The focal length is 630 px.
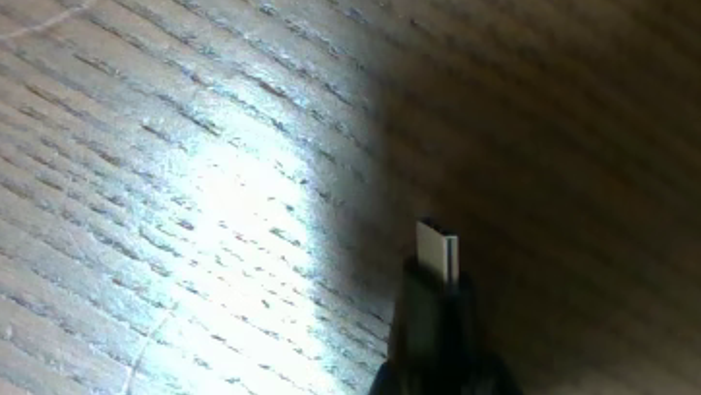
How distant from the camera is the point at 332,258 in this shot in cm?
9.3

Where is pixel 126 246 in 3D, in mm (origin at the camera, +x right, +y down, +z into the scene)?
(-33, 7, 97)

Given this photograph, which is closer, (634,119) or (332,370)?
(634,119)

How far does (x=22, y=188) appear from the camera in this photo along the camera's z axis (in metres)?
0.096

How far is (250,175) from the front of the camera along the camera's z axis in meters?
0.090

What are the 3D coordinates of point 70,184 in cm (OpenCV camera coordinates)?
(-4.0, -0.2, 9.5)

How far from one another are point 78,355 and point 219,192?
1.52 inches

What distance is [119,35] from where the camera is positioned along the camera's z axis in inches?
3.37

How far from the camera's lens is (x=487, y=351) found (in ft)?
0.306

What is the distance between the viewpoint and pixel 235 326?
0.099 m

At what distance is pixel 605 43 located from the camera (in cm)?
7.5

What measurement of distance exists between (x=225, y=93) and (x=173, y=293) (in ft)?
0.107

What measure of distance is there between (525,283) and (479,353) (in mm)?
13

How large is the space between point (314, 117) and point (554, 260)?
0.039 meters

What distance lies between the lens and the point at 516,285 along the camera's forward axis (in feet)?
0.294

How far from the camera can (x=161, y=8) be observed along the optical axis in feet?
0.273

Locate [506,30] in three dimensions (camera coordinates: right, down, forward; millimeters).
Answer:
(20, -21, 77)

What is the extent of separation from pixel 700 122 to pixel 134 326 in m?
0.088
